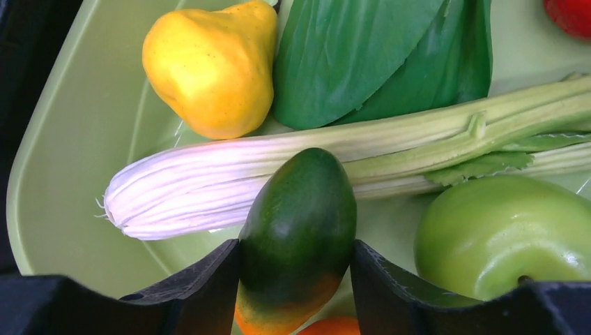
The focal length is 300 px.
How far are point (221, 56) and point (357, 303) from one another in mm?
129

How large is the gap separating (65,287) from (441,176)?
15.4cm

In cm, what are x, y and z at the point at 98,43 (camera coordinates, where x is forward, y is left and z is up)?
(15.8, 10.7, 6.7)

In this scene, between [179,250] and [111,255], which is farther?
[179,250]

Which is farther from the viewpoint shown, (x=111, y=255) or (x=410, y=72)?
(x=111, y=255)

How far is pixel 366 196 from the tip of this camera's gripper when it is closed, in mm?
50

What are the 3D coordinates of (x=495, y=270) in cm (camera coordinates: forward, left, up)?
(11.8, -7.7, -3.9)

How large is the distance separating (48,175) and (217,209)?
0.324 ft

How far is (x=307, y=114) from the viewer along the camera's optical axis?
16.6cm

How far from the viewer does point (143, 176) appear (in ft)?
0.60

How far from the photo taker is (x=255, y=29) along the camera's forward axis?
0.16 meters

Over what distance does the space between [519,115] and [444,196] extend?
2.07 inches

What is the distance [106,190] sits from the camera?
190 millimetres

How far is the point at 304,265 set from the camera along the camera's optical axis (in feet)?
0.39

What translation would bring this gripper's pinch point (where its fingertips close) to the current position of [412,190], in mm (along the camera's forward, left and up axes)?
(16, -62, 26)

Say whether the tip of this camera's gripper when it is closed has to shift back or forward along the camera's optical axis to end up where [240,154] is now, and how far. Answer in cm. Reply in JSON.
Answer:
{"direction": "forward", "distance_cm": 2.8}

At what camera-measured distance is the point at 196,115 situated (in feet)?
0.51

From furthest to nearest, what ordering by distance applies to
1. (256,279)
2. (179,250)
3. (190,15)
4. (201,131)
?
(179,250) → (201,131) → (190,15) → (256,279)

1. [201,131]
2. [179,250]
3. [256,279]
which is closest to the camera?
[256,279]

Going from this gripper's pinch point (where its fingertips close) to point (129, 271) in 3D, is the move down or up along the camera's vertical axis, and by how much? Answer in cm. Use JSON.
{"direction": "down", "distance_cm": 2.6}

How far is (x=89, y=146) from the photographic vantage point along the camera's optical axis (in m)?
0.18

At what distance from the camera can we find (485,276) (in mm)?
119

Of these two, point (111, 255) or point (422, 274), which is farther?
point (111, 255)

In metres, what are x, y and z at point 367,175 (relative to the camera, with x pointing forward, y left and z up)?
(0.162, -0.036, -0.002)

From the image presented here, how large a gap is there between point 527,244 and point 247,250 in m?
0.11

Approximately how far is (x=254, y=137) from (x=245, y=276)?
0.08m

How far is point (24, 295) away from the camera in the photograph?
0.111 feet
